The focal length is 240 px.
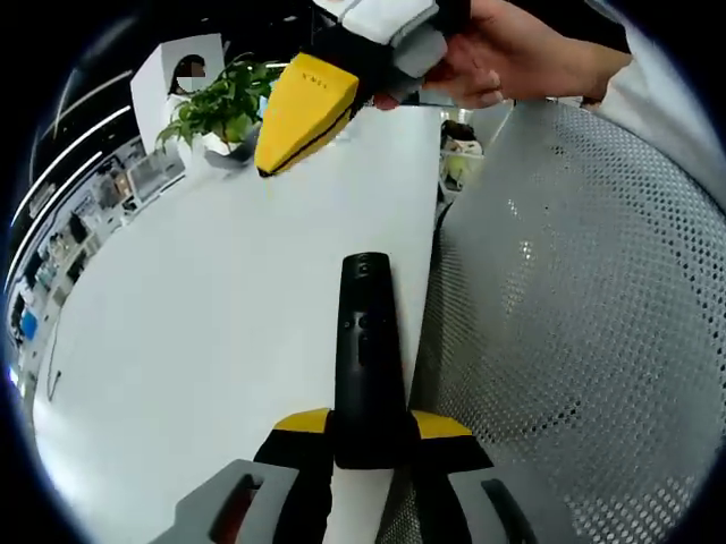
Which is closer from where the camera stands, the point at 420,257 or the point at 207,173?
the point at 420,257

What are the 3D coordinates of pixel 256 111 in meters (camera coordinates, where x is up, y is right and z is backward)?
(0.467, -0.308, -0.436)

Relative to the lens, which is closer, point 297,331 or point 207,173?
point 297,331

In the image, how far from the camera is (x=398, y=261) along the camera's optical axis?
0.666 ft

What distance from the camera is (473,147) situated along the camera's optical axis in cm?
90.9

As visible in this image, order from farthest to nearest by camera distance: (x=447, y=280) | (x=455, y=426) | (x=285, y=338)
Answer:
(x=447, y=280) → (x=285, y=338) → (x=455, y=426)

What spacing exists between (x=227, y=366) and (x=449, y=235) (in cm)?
21.8

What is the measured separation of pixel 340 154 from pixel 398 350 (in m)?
0.425

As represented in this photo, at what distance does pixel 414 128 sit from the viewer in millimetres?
562

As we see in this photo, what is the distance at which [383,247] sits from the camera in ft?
0.707

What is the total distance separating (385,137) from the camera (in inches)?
19.34

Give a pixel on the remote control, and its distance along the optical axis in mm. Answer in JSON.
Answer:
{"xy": [366, 353], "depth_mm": 121}

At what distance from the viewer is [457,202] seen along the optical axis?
212 mm

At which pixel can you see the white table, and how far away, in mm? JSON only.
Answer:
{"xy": [204, 341], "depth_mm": 161}

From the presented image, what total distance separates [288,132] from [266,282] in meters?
0.158

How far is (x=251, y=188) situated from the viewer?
358mm

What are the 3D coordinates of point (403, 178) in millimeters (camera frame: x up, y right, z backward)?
(161, 40, -316)

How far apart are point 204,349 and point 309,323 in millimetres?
96

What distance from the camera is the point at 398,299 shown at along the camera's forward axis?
0.176 meters
